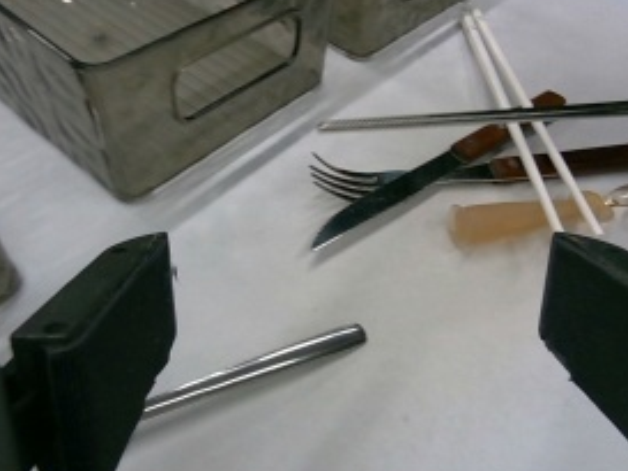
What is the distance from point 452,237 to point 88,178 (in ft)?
0.600

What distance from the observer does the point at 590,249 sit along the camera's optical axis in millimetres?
87

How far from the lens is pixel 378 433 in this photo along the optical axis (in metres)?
0.184

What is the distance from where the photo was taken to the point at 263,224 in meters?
0.241

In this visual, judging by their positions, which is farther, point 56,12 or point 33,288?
point 56,12

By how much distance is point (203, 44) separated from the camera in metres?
0.212

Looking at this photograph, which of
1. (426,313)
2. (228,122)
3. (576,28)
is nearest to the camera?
(426,313)

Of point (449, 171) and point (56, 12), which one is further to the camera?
point (56, 12)

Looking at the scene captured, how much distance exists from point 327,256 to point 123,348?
0.160m

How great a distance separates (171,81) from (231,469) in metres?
0.154

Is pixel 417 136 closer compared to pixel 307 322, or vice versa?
pixel 307 322

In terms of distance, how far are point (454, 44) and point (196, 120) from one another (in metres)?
0.215

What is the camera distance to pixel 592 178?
0.920 ft

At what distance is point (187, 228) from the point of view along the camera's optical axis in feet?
0.771

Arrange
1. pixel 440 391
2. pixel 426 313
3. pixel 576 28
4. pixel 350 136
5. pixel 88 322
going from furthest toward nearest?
pixel 576 28
pixel 350 136
pixel 426 313
pixel 440 391
pixel 88 322

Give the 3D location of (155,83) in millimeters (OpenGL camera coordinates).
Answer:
(-65, 62, -204)

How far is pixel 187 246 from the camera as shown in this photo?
0.228 metres

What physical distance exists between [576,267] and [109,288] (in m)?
0.078

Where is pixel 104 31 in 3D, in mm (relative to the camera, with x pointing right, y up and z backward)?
(-139, 136, -328)

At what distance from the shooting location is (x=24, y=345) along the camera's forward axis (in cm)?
6.4

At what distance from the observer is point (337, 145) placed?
280 millimetres

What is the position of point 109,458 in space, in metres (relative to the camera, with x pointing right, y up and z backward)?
(-0.029, -0.032, -0.072)

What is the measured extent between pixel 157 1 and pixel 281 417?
31.0 cm
